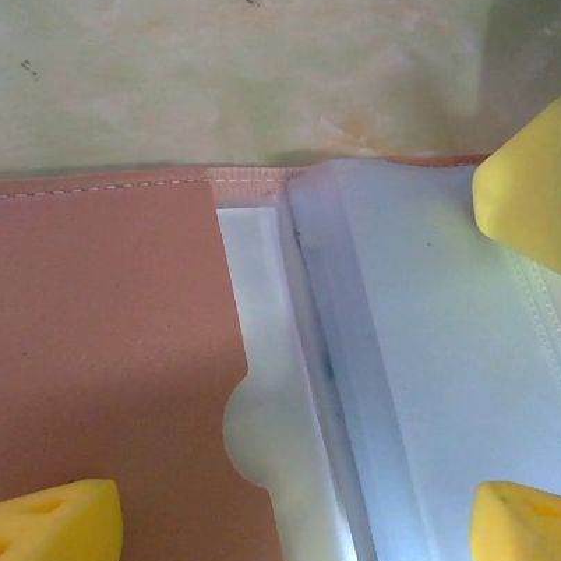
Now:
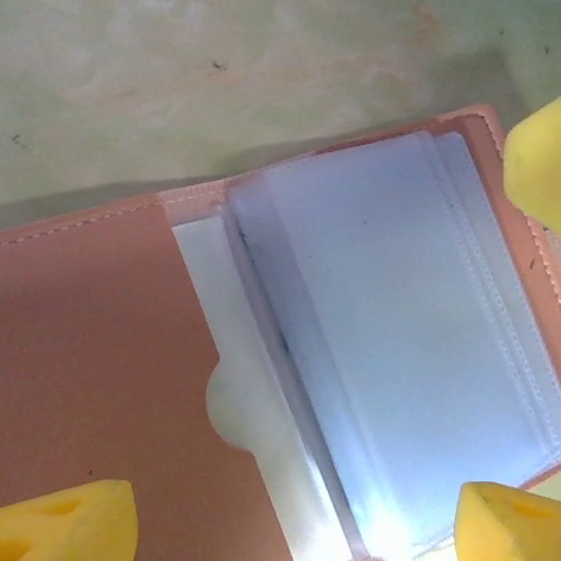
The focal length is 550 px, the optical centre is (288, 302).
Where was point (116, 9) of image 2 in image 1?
out of view
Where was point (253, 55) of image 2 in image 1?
out of view
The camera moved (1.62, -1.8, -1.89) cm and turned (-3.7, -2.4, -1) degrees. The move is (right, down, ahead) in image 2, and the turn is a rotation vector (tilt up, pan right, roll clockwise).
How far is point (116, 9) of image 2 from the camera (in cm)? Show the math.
Same point in image 1: out of view, so can't triangulate
Estimated depth ≈ 13.8 cm
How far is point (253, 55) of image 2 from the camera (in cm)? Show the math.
Same point in image 1: out of view, so can't triangulate
Estimated depth ≈ 14.7 cm
